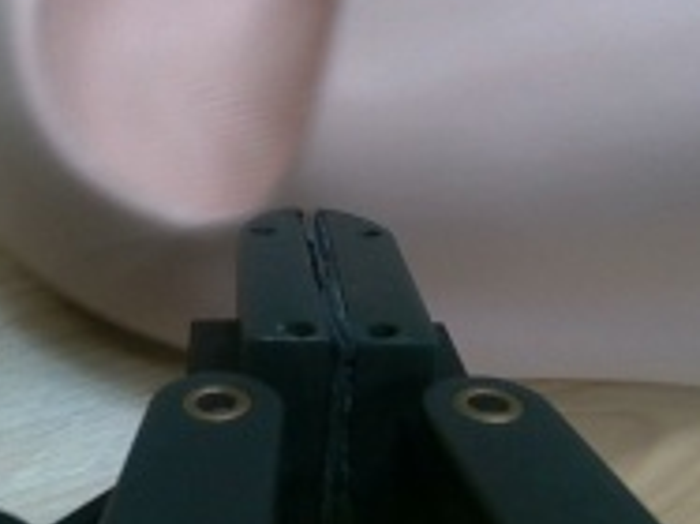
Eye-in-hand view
**Question:** For this image, is the point at (46, 245) less than 0.3 meters away from the camera? True or false?
**Answer:** true

**Question:** Distance of the point at (630, 308) from the lens?
**Answer:** roughly 0.153 meters

**Question:** distance camera the point at (466, 226)
**Answer:** roughly 0.124 meters

**Question:** Along the viewing direction, how far away is the point at (615, 484)?
**Answer:** roughly 0.067 meters

